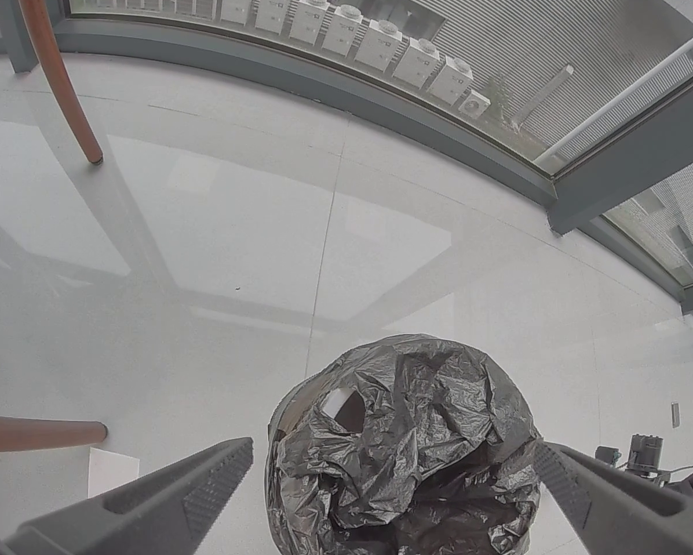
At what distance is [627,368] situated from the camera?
701 mm

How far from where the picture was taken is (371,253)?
51.9cm

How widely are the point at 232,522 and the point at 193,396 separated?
17.6 cm

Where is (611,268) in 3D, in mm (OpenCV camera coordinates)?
(945, -48, 845)

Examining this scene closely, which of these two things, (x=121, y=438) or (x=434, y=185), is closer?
(x=121, y=438)

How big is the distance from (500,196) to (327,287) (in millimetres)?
541

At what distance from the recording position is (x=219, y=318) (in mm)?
405

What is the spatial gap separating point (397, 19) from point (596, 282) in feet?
3.031

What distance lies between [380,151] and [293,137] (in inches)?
7.31

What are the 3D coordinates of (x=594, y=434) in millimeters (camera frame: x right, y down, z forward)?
(632, 402, 561)

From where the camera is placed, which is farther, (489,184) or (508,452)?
(489,184)

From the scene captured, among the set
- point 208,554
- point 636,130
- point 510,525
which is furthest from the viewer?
point 636,130

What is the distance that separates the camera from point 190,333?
0.385m

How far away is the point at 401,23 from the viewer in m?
0.524

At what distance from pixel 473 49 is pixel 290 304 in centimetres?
65.2

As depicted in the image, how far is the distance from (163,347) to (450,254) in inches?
20.42

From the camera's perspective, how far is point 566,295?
68.2 cm

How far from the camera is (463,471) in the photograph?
0.237 m

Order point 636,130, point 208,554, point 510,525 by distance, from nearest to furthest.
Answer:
1. point 510,525
2. point 208,554
3. point 636,130

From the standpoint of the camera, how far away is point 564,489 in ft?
0.203

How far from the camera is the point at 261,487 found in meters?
0.343

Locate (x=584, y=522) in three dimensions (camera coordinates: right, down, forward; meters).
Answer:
(0.062, 0.066, 0.050)

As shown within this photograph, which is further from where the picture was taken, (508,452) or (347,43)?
(347,43)
